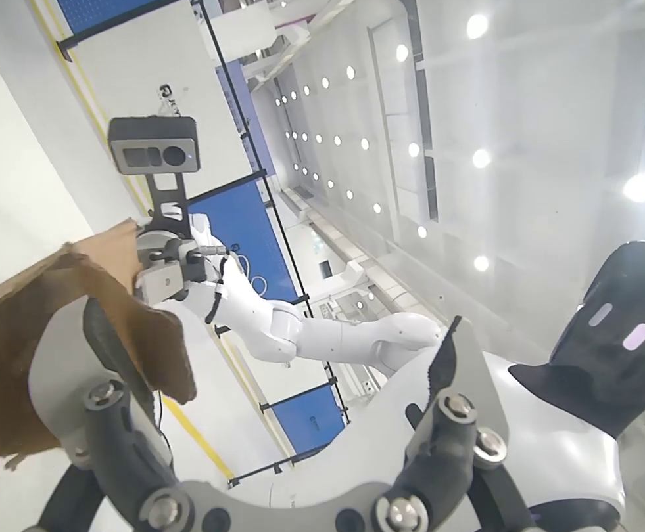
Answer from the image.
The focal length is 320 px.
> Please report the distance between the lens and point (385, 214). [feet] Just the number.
22.9
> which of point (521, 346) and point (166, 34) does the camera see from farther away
point (521, 346)
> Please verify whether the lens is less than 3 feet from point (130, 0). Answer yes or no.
no
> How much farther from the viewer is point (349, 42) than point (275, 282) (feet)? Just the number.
9.3
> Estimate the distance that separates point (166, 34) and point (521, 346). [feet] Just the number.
19.0
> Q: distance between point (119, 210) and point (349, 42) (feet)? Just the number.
18.2
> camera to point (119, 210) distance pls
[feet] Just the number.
7.4
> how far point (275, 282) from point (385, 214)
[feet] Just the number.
14.3
